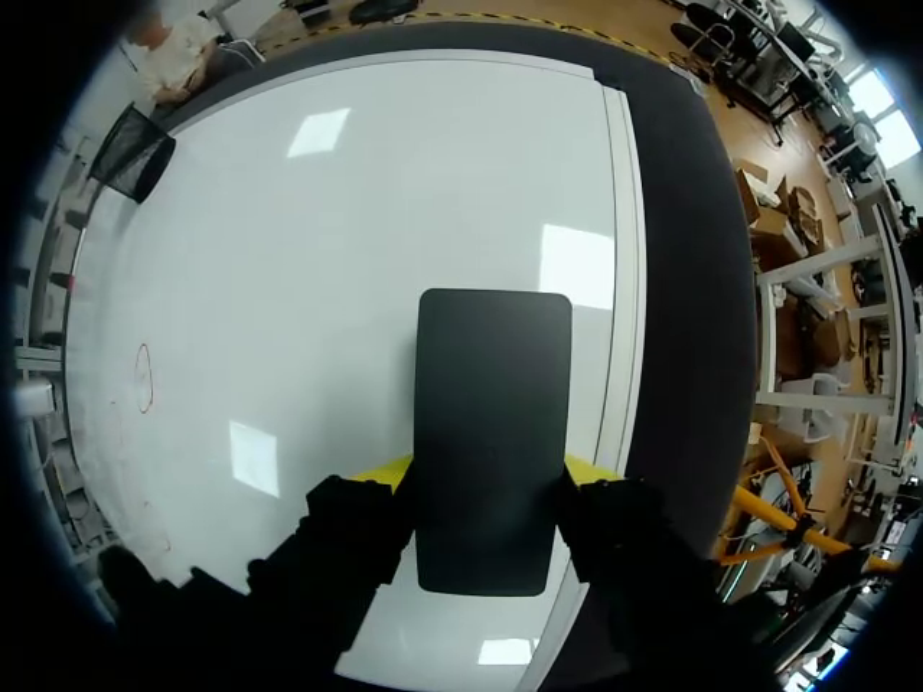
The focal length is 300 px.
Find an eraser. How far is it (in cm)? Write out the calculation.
Position in the image: (491, 405)
Opposite edges: (414, 436), (564, 449)
Size in the image = sqrt((564 - 414)^2 + (449 - 436)^2) = 151 px
Physical size: about 4.6 cm
Distance = focal length * physical size / size in the image = 300 * 4.6 / 151 = 9.1 cm
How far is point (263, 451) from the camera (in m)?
0.13
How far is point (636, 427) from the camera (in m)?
0.13
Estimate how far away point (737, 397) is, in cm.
13.3
